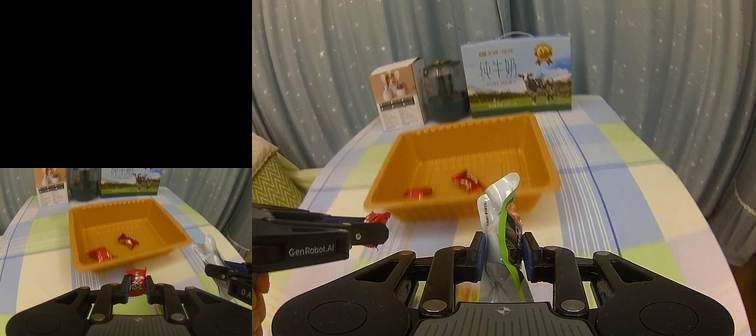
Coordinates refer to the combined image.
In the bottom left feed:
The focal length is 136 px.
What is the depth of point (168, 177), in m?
0.79
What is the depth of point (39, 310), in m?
0.05
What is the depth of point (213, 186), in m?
0.97
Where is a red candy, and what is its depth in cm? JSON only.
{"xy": [136, 281], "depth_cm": 14.2}
